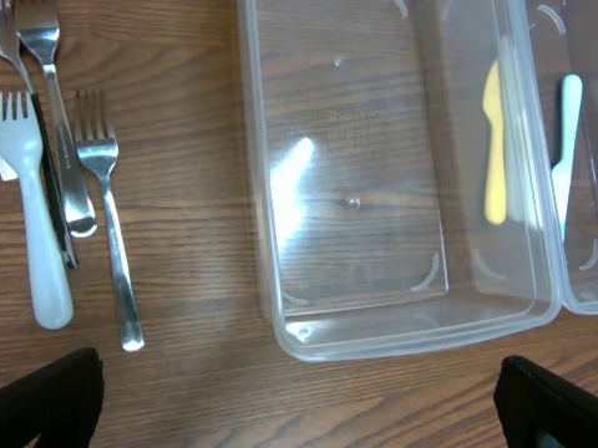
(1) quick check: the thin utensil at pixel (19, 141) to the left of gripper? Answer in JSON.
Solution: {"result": true}
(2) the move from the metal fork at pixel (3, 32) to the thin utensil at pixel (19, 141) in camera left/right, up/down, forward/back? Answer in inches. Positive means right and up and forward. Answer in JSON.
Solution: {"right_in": 0.7, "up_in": -2.9, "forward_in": -0.4}
